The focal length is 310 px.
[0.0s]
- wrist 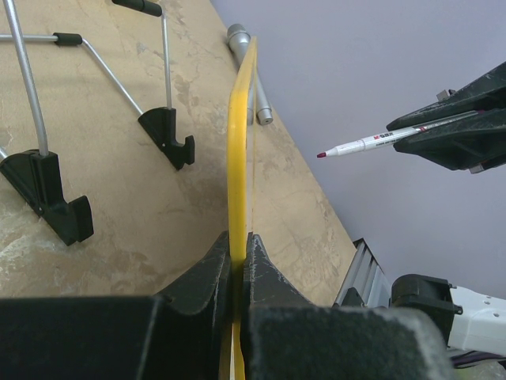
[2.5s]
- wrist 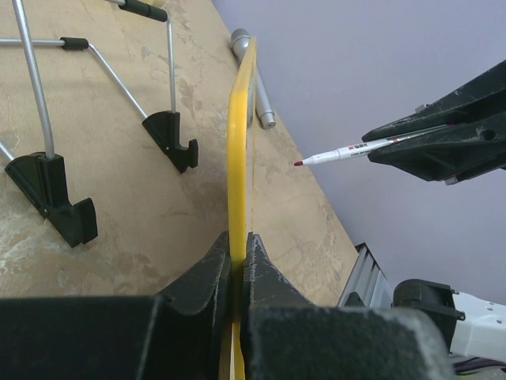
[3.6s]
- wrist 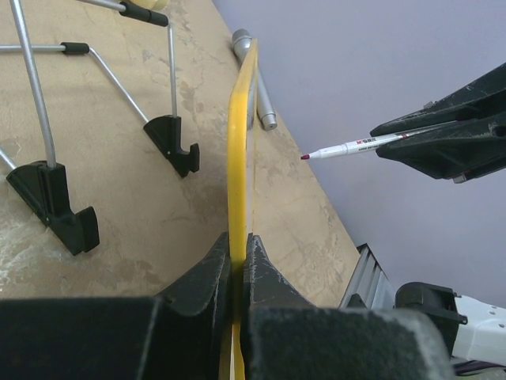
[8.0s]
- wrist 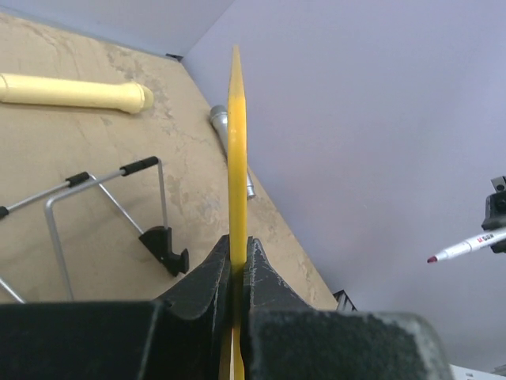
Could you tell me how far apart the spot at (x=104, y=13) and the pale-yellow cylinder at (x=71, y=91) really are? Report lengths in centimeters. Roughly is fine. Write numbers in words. Twenty-five centimetres
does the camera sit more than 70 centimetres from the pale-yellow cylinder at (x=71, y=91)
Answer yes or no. No
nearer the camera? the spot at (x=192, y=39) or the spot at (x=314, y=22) The spot at (x=314, y=22)
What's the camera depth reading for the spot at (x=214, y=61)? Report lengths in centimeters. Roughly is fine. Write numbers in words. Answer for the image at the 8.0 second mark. Seventy-nine centimetres
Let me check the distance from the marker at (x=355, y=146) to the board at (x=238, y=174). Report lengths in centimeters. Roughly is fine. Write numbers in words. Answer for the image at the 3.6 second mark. Sixteen centimetres
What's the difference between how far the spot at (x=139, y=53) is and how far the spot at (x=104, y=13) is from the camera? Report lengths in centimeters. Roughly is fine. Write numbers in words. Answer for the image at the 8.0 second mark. Nine centimetres
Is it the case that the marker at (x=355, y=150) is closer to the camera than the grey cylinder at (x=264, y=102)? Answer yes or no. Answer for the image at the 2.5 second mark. Yes
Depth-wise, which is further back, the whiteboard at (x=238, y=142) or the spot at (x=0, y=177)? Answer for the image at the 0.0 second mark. The spot at (x=0, y=177)
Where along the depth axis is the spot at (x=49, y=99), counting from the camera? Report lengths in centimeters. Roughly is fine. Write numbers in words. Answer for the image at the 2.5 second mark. Twenty-seven centimetres
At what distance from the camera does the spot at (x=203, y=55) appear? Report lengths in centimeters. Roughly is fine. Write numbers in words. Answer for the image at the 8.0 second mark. Eighty centimetres
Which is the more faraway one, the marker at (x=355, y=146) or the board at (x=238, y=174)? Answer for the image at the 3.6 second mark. The marker
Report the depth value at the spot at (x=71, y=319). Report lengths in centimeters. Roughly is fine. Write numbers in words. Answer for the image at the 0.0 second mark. Three centimetres
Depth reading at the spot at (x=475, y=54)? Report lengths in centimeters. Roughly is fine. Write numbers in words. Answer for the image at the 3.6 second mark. Fifty-four centimetres
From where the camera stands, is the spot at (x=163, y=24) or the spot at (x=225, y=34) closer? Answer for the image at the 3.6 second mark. The spot at (x=163, y=24)
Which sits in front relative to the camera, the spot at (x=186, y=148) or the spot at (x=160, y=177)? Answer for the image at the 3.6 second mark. The spot at (x=160, y=177)
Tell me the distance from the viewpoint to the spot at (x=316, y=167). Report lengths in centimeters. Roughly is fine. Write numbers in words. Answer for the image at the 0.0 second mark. Seventy-one centimetres
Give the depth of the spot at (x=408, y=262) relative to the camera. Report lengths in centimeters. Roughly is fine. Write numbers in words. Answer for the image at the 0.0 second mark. Sixty-seven centimetres
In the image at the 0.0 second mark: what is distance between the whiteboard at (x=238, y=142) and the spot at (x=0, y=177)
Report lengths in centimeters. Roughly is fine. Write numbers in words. Twenty-one centimetres
